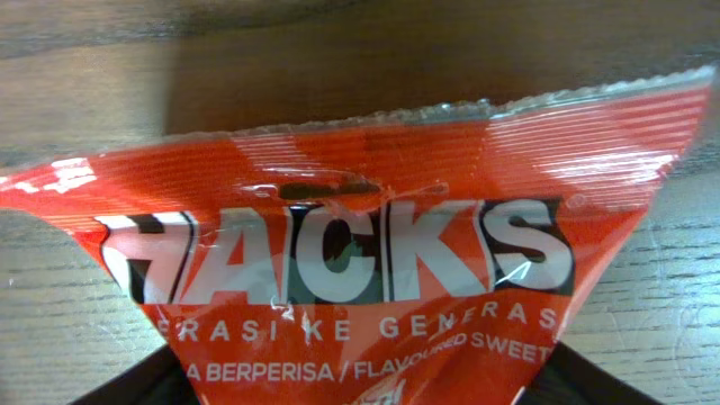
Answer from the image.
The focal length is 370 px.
The red packet at (360, 259) is at a depth of 7.0cm.
Going straight from the red packet at (360, 259) to the spot at pixel (641, 95) covers 6.8cm.
From the lens, the spot at pixel (470, 177) is about 7.8cm away.
Going straight from the spot at pixel (711, 222) to the spot at pixel (470, 177) covers 6.3cm.
